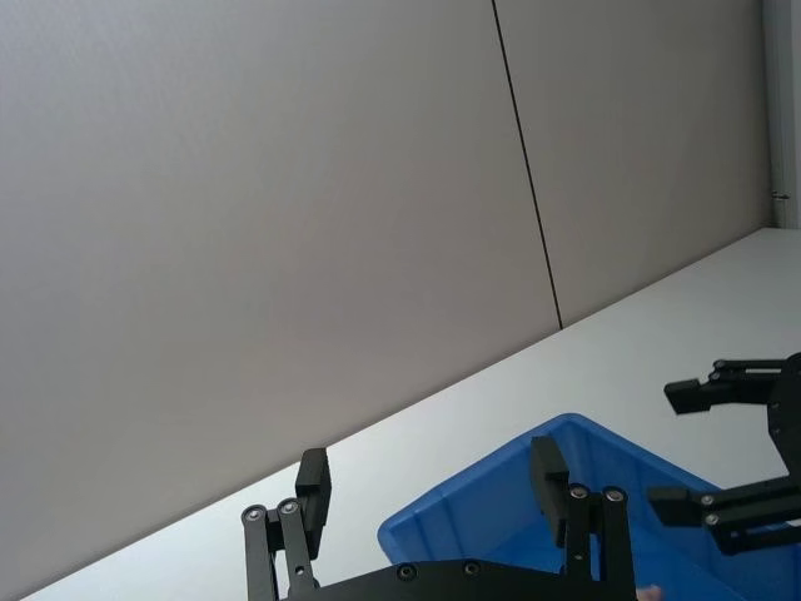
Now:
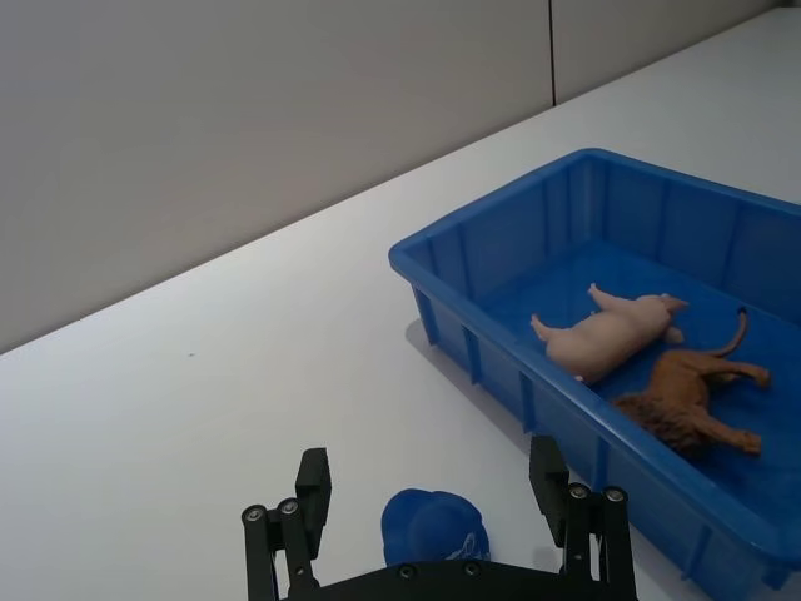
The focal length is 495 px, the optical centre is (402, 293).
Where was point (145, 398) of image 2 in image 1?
out of view
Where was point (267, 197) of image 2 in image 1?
[292, 430]
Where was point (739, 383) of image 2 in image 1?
out of view
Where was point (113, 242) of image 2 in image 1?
[151, 479]
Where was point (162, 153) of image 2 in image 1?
[201, 400]
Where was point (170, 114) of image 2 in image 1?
[212, 368]
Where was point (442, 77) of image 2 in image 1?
[451, 314]
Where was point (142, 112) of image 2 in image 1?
[188, 368]
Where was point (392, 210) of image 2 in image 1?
[404, 444]
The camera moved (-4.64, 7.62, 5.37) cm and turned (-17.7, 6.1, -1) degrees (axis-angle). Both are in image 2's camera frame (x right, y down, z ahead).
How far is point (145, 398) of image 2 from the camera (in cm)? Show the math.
In image 1: out of view, so can't triangulate
Depth: about 35.4 cm
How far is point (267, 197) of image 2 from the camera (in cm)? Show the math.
In image 1: (292, 430)
Lens distortion: small
With the camera's turn undone = (292, 430) rotated by (17.7, -6.1, 1) degrees = (239, 273)
Parallax in y = 273 - 197 = 76 px
Pixels from centre = 273 - 293 = -20 px
Depth = (focal length * move down - pixels from centre * move ahead) / parallax = (495 * 7.62 - (-20) * 5.37) / 76 = (3771.9 - (-107.4)) / 76 = 3879.3 / 76 = 51.0 cm
